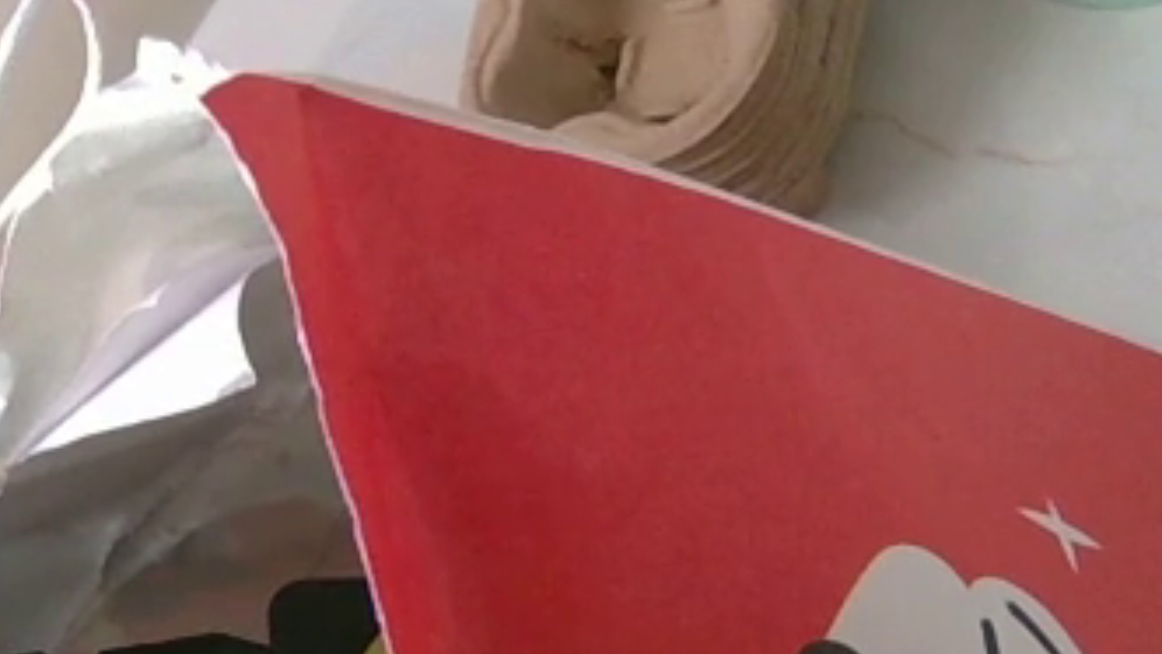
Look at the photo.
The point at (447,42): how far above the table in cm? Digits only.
0.0
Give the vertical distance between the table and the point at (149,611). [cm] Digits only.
24.9
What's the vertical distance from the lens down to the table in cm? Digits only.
35.1
